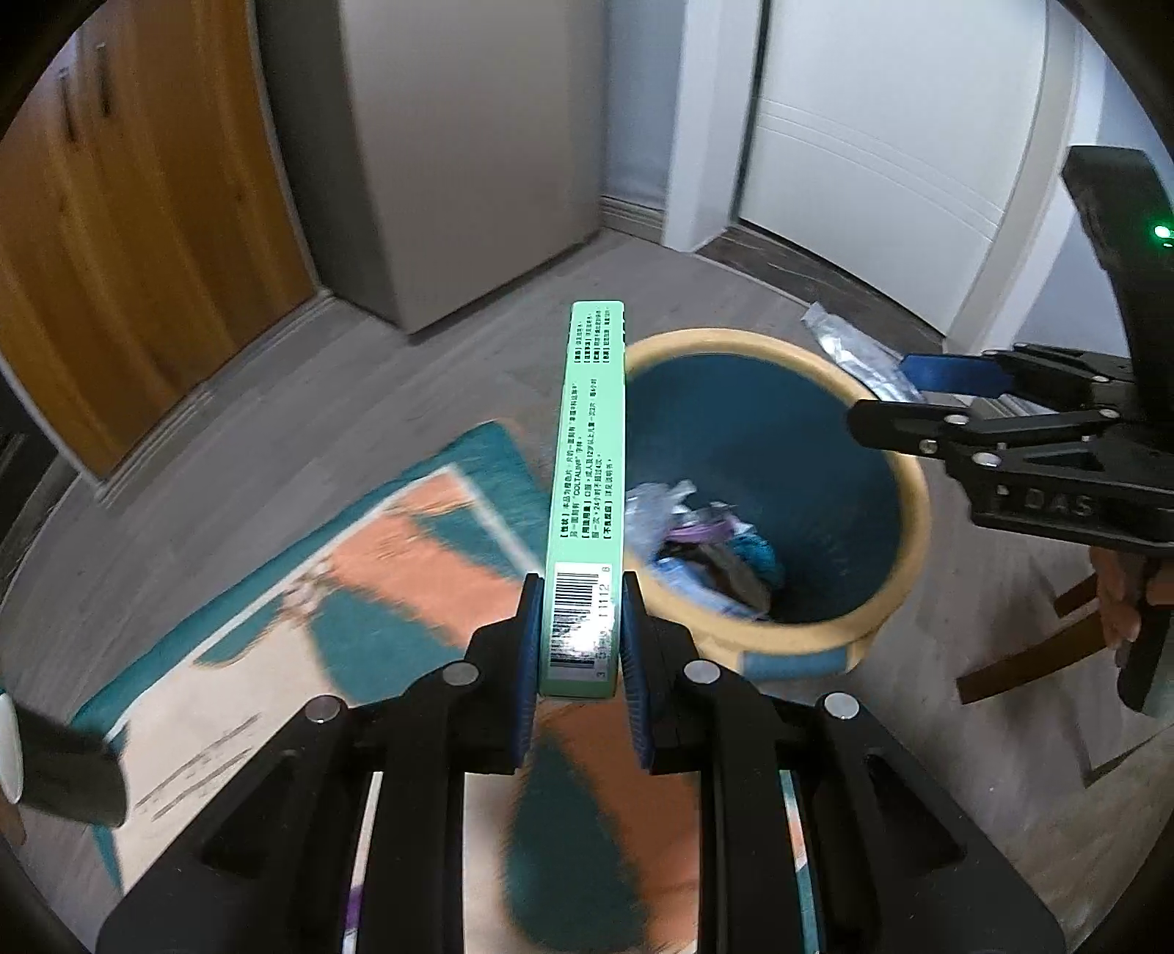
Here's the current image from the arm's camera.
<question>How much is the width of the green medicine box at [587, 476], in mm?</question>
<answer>approx. 19 millimeters</answer>
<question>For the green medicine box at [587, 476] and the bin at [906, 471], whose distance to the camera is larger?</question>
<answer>the bin</answer>
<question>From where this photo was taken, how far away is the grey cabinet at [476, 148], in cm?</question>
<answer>approx. 57.7 centimeters</answer>
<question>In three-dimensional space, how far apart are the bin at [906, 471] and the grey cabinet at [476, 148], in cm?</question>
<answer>approx. 74.1 centimeters</answer>
